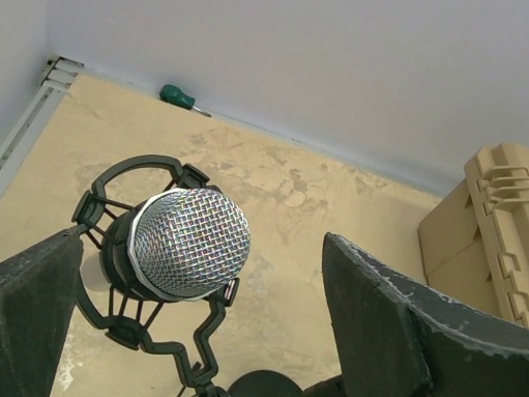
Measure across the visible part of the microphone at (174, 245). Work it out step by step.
Physical size: about 4.8 cm
Edge pixels: (173, 189), (176, 301)
Size in the image = sqrt((176 - 173)^2 + (301 - 189)^2) = 112 px
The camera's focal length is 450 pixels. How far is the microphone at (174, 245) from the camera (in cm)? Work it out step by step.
Depth = focal length * physical size / size in the image = 450 * 4.8 / 112 = 19.3 cm
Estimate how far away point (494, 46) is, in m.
0.63
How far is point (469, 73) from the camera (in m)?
0.67
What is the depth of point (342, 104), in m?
0.74
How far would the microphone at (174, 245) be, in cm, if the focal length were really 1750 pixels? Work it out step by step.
Depth = focal length * physical size / size in the image = 1750 * 4.8 / 112 = 75.0 cm
